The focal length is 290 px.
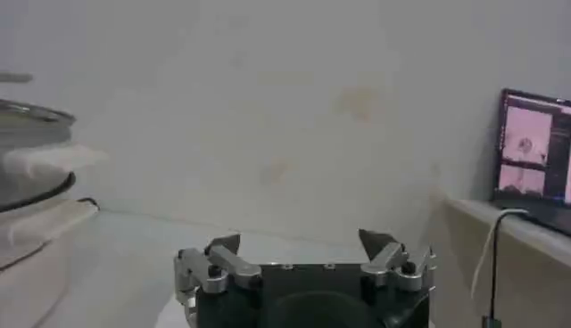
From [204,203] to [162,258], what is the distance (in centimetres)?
16.6

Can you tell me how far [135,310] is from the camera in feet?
1.180

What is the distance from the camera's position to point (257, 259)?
53.0 centimetres

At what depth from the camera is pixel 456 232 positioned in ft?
2.227

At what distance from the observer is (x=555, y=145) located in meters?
0.644

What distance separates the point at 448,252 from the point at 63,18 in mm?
967

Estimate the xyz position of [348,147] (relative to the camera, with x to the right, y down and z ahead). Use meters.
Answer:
(0.131, -0.045, 0.630)

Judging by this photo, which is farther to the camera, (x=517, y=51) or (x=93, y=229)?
(x=517, y=51)

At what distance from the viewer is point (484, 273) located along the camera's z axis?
61.5cm

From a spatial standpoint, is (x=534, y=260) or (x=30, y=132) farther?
(x=534, y=260)

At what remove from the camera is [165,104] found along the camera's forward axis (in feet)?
1.940

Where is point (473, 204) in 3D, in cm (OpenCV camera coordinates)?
(38.9, 7.6, 60.3)

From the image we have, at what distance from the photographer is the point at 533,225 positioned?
0.500 meters

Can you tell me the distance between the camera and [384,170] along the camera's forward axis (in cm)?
64.5

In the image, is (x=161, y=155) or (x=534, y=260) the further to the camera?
(x=161, y=155)

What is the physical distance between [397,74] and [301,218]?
1.221 feet

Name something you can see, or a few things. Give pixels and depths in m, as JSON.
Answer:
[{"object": "laptop", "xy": [534, 147], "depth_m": 0.638}]

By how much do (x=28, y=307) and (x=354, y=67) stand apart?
61.6 centimetres
